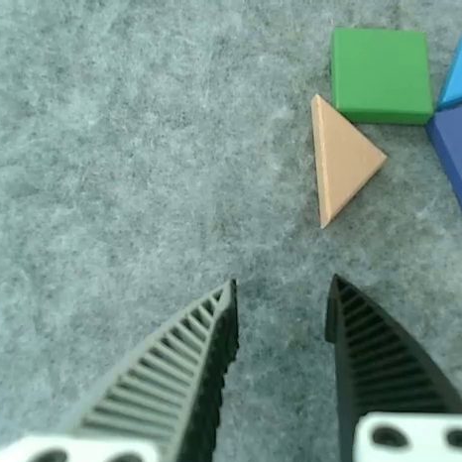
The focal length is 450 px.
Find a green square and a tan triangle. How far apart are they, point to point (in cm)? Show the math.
Green square: pixel (381, 81), depth ≈ 16.1 cm
Tan triangle: pixel (348, 159), depth ≈ 15.3 cm
Offset in the image plane ≈ 3.2 cm
Depth offset = 16.1 − 15.3 = 0.8 cm
Straight-line distance = √(offset in the image plane² + depth offset²) = √(3.2² + 0.8²) = 3.3 cm
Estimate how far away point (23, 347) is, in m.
0.137
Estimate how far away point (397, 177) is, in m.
0.164
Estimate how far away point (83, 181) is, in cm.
15.2
